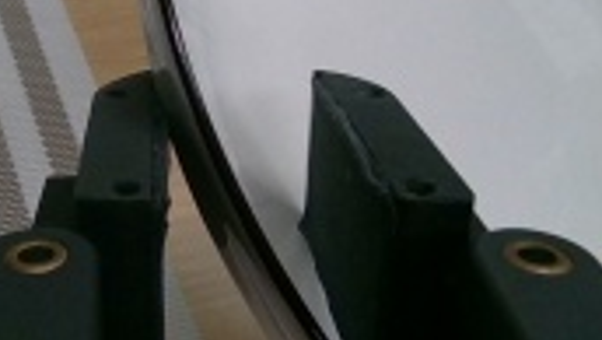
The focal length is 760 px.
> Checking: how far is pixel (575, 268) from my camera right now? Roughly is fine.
0.07 meters.
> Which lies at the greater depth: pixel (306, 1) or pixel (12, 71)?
Pixel (12, 71).
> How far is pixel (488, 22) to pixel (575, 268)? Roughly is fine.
0.13 meters.
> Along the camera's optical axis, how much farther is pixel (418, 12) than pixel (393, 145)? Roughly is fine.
0.10 meters.
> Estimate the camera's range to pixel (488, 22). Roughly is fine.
0.20 meters.
